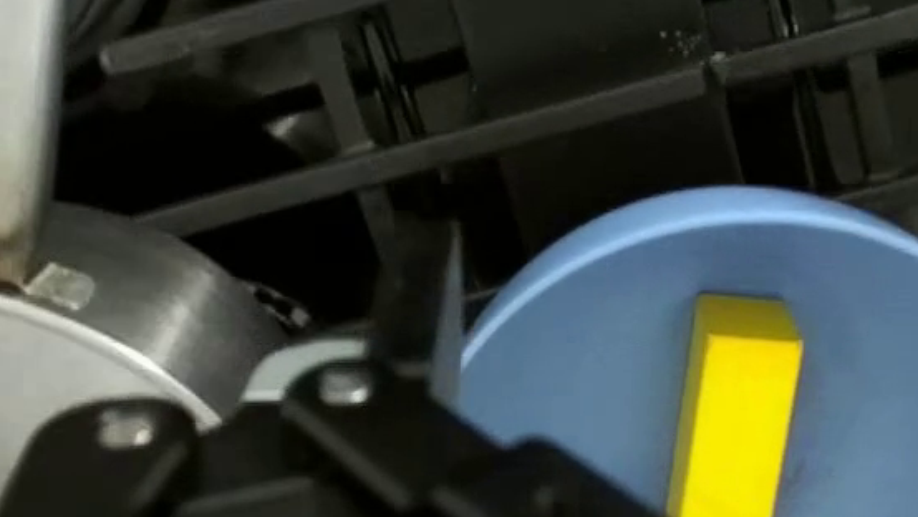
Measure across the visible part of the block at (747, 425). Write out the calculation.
Physical size ≈ 3.0 cm
Endpoints: (680, 415), (787, 432)
Size in the image = √((787 - 680)² + (432 - 415)²) = 108 px
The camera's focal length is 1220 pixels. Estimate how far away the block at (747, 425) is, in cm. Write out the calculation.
Depth = focal length · physical size / size in the image = 1220 · 3.0 / 108 = 33.9 cm
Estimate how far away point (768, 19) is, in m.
0.353
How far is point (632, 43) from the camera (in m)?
0.349
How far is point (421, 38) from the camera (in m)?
0.351
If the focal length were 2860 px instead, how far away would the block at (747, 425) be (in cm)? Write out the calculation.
Depth = focal length · physical size / size in the image = 2860 · 3.0 / 108 = 79.4 cm
